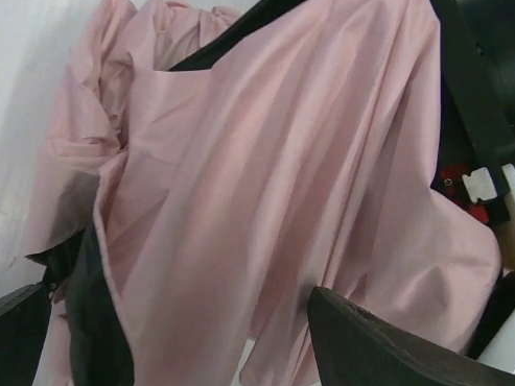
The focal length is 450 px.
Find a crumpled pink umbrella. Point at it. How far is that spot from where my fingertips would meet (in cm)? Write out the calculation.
Where the fingertips would meet: pixel (179, 293), depth ≈ 14.9 cm
Crumpled pink umbrella: pixel (268, 218), depth ≈ 13.0 cm
Ahead = object depth − fingertip depth = 13.0 − 14.9 = -1.9 cm
Right of the fingertips ≈ 2.6 cm
Down from the fingertips ≈ -2.4 cm
Distance = √(ahead² + right² + down²) = √((-1.9)² + 2.6² + (-2.4)²) = 4.0 cm
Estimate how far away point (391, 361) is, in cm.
8.8
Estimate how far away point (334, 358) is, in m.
0.122
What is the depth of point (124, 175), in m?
0.149
